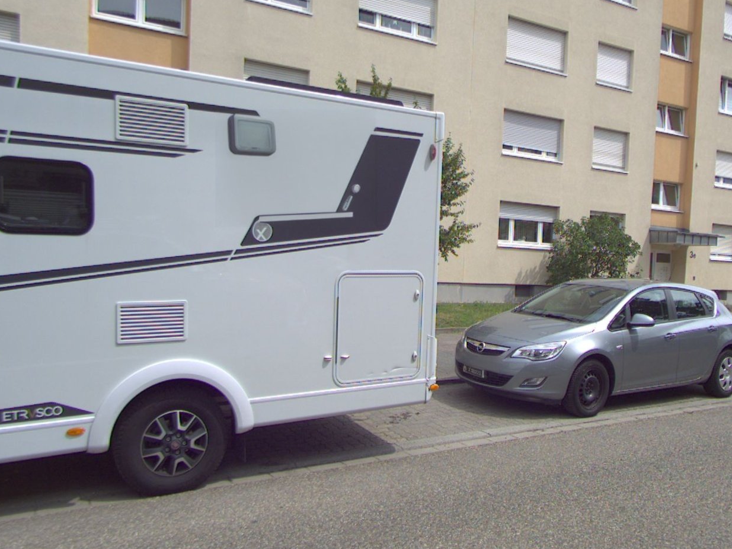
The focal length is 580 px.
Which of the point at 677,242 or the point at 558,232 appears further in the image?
the point at 677,242

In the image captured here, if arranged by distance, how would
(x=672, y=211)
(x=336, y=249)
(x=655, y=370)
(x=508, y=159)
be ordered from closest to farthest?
(x=336, y=249), (x=655, y=370), (x=508, y=159), (x=672, y=211)

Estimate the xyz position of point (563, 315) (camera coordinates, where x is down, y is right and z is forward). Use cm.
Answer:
(46, 236, 685)

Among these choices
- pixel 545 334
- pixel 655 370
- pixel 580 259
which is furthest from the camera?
pixel 580 259

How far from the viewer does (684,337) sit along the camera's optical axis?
23.8 feet

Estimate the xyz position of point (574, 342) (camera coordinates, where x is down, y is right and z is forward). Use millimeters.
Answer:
(713, 2274, 6267)

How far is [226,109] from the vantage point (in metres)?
3.90

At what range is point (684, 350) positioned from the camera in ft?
23.9

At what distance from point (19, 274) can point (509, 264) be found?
16.4 meters

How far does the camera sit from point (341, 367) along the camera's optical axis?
4541mm

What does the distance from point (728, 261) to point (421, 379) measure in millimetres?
23105

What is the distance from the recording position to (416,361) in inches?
192

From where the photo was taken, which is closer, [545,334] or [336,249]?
[336,249]

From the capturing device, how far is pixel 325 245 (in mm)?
4425

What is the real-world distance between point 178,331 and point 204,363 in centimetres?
27

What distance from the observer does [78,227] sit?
3580mm

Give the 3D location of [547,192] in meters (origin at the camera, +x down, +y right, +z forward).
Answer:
(-2.56, 5.96, 18.95)

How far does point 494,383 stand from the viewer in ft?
21.3

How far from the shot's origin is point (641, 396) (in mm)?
7264

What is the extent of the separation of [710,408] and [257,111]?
6.08 meters

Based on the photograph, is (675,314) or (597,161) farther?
(597,161)

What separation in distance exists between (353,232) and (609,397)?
444 cm

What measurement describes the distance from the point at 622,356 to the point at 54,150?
596 cm
